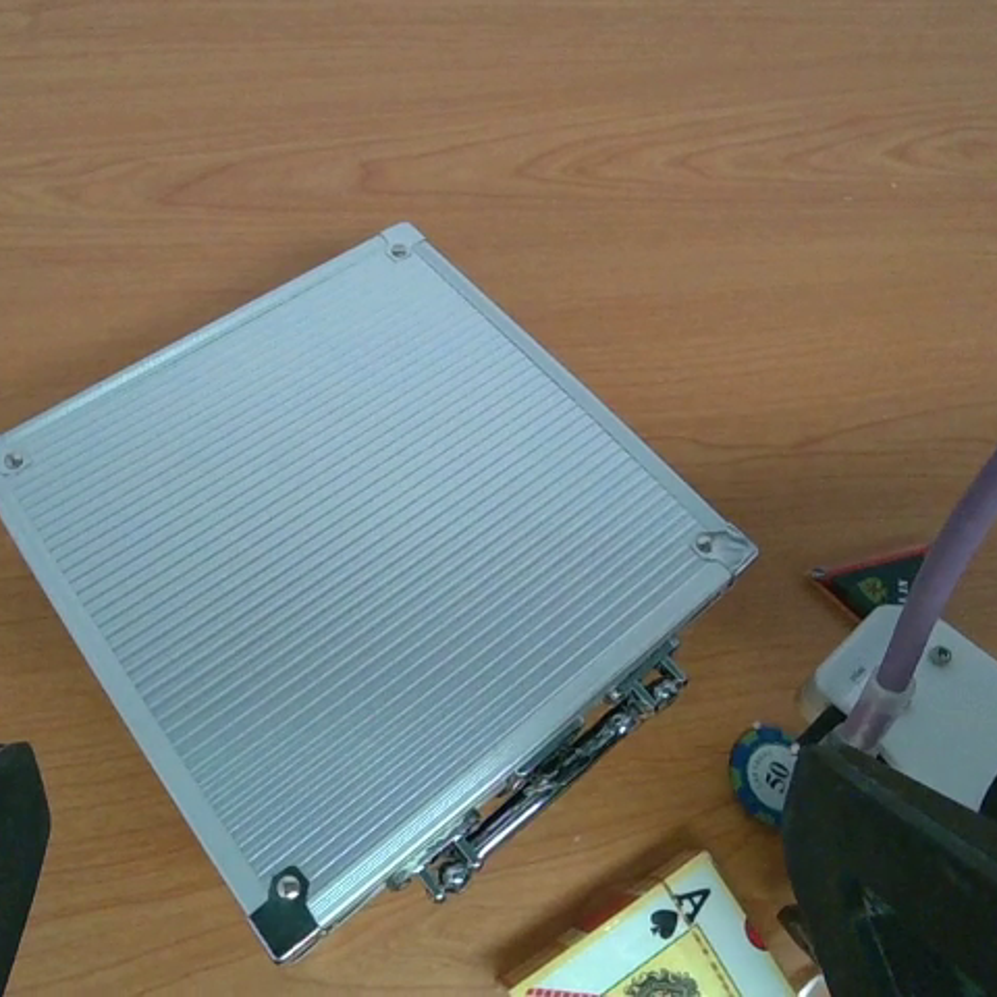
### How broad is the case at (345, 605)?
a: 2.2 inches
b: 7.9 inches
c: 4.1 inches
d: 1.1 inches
b

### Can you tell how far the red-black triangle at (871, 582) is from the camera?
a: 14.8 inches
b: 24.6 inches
a

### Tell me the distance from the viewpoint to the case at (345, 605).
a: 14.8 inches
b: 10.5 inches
b

